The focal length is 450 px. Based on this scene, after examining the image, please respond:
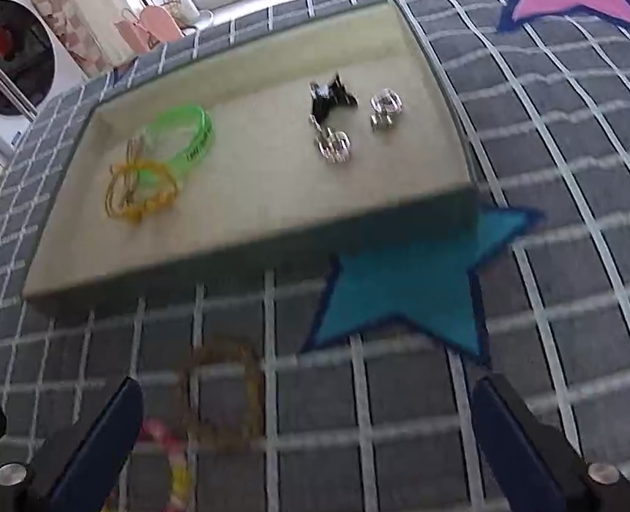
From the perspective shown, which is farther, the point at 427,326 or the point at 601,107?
the point at 601,107

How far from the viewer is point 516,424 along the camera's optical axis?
8.5 centimetres

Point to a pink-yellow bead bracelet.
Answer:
(153,492)

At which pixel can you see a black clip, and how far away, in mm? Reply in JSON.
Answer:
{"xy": [328, 97], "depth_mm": 286}

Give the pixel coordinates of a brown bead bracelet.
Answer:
(226, 393)

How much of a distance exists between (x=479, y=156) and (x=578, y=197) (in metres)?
0.062

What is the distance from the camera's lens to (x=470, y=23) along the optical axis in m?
0.317

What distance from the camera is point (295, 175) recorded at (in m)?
0.276

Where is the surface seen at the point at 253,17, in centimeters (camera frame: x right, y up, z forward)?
(-6.5, 25.7, 43.3)

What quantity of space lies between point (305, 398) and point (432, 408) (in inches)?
2.28

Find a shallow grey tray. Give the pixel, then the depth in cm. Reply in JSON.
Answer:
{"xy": [247, 259], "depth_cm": 23.0}

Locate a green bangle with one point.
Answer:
(186, 134)

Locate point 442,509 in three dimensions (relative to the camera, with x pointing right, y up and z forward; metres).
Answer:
(0.052, -0.101, 0.155)

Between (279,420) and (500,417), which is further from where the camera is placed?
(279,420)

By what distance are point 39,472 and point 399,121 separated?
0.267 metres

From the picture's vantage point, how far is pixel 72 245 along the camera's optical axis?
318 millimetres

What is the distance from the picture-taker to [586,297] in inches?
7.11

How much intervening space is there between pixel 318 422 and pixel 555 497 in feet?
0.453

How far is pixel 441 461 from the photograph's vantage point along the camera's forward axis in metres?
0.166

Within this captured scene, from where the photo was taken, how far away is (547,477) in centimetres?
6.9

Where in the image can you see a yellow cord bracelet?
(138, 192)

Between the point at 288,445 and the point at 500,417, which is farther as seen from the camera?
the point at 288,445

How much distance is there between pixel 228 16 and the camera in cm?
176.8
